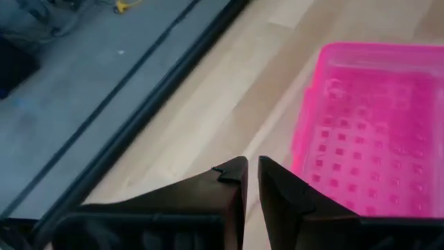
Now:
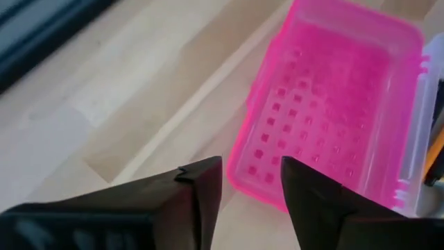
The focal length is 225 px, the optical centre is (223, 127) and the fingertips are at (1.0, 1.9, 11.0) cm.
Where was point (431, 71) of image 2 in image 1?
out of view
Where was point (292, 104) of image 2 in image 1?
[337, 143]
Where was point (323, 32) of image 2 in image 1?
[357, 71]
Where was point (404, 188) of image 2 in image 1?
out of view
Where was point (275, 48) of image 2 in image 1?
[310, 96]
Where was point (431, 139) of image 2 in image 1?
out of view
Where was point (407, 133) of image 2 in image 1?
out of view
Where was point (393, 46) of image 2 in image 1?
[435, 69]
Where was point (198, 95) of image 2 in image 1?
[250, 148]
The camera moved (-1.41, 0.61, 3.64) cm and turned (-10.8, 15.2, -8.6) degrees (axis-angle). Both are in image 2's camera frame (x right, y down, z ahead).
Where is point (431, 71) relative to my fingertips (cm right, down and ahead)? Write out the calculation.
Same point in image 1: out of view, so can't triangulate
Depth by eye ≈ 20.7 cm
Right of the camera ≈ 19.3 cm
Down from the camera ≈ -5.2 cm
From the fingertips = (right, down, depth) - fingertips = (19.3, -5.2, 20.7) - (1.0, 1.9, 11.0) = (18.3, -7.1, 9.7) cm
If I closed now, would that point be between the fingertips? no
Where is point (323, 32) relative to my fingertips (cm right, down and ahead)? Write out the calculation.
Same point in image 1: (357, 71)
Lens distortion: small
Without the rotation = (357, 71) rotated by (10.8, -15.2, 8.6) degrees = (300, 48)
Shift in x = 300 - 323 = -23 px
Pixels from centre = 300 - 223 = 77 px
Depth = (focal length · move right - pixels from centre · move ahead) / shift = (225 · (-1.41) - 77 · 3.64) / (-23) = (-317.25 - 280.28) / (-23) = -597.53 / (-23) = 26.0 cm
Right of the camera = (x - centre x) · depth / focal length = (323 - 223) · 26.0 / 225 = 11.6 cm
Down from the camera = (y - centre y) · depth / focal length = (32 - 127) · 26.0 / 225 = -11.0 cm
From the fingertips = (right, down, depth) - fingertips = (11.6, -11.0, 26.0) - (1.0, 1.9, 11.0) = (10.6, -12.9, 15.0) cm
If I closed now, would that point be between the fingertips? no
